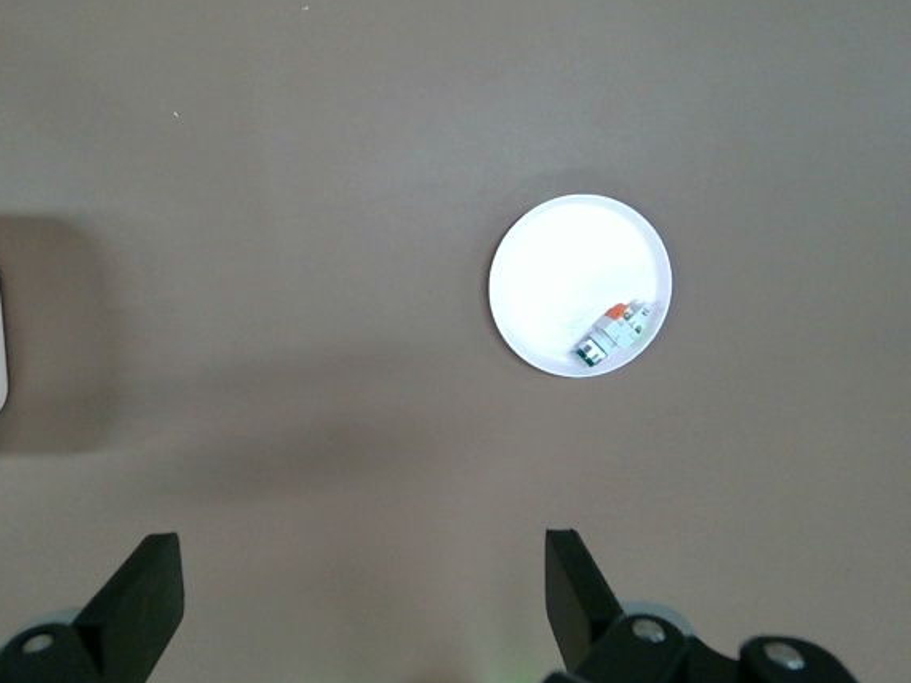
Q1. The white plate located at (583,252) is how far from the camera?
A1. approximately 62.7 cm

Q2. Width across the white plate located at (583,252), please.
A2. approximately 18.3 cm

